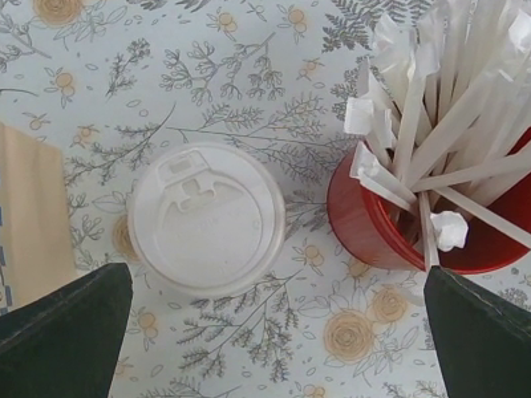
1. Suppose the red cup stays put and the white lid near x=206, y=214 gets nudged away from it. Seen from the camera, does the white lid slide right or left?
Left
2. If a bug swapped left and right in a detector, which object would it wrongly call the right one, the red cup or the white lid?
The white lid
